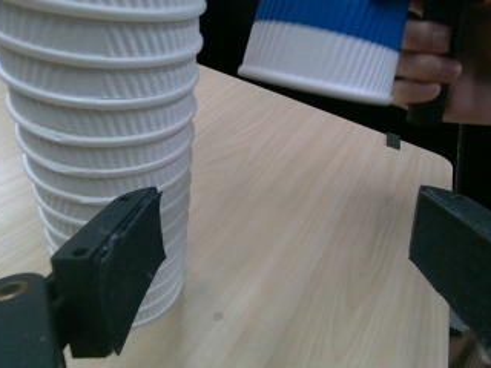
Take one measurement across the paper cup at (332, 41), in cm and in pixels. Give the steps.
Real size ≈ 6.4 cm
Opposite edges: (254, 27), (397, 54)
Size in pixels = √((397 − 254)² + (54 − 27)²) = 146 px
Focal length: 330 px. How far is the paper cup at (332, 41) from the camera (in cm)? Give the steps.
Distance = focal length × real size ÷ size in pixels = 330 × 6.4 ÷ 146 = 14.5 cm
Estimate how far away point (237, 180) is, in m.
0.35
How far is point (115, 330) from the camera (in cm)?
7.0
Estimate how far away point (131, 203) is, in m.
0.09
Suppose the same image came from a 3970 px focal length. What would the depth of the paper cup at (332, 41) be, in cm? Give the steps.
Distance = focal length × real size ÷ size in pixels = 3970 × 6.4 ÷ 146 = 174.0 cm
